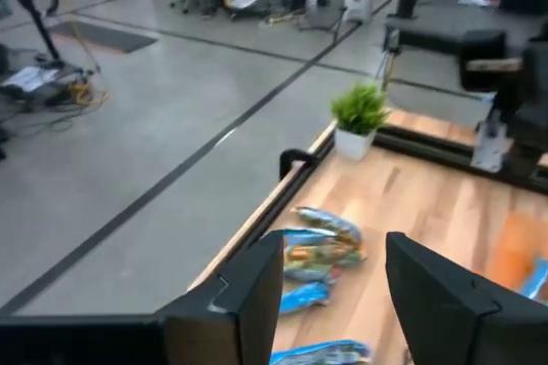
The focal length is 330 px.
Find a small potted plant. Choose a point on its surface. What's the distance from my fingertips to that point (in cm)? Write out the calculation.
Where the fingertips would meet: at (335, 245), depth ≈ 11.0 cm
Small potted plant: at (359, 113), depth ≈ 62.4 cm
Ahead = object depth − fingertip depth = 62.4 − 11.0 = 51.4 cm
Right of the fingertips ≈ 9.3 cm
Down from the fingertips ≈ -15.9 cm
Total distance = √(ahead² + right² + down²) = √(51.4² + 9.3² + (-15.9)²) = 54.6 cm
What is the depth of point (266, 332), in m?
0.08
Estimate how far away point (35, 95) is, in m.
2.46
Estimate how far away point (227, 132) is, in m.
2.23
